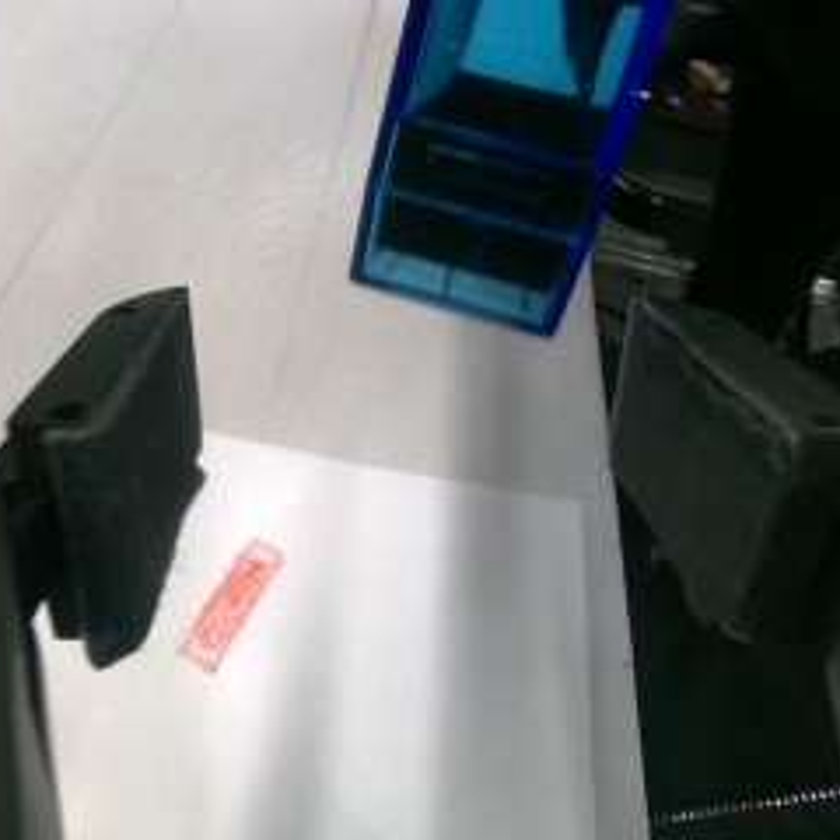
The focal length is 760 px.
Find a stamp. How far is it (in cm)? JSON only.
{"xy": [215, 628], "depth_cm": 18.7}
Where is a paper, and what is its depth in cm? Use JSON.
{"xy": [386, 715], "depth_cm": 18.1}
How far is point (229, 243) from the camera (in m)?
0.271
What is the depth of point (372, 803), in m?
0.169
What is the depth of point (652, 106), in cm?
87.8
